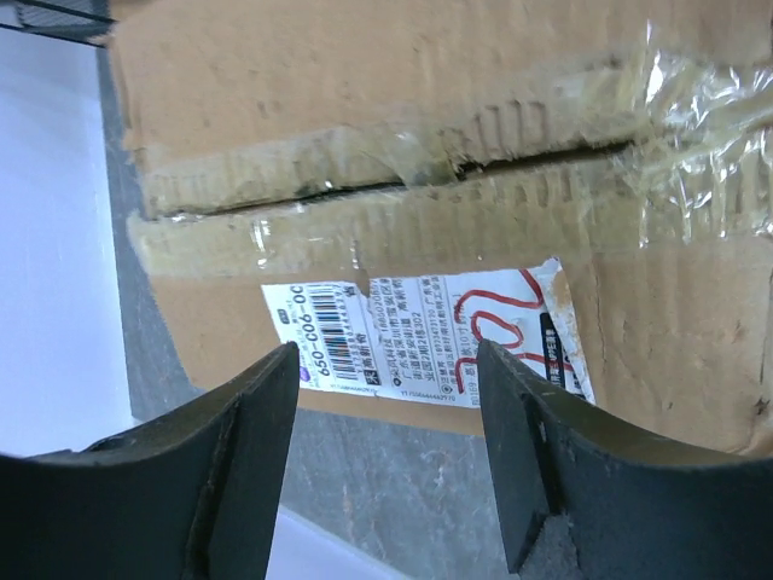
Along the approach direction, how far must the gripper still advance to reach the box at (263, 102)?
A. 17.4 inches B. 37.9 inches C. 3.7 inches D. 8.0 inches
C. 3.7 inches
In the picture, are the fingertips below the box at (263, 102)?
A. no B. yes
B. yes
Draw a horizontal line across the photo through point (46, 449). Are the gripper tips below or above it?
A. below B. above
B. above
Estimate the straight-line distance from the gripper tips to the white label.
1.0 inches
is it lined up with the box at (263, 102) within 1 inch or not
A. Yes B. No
B. No
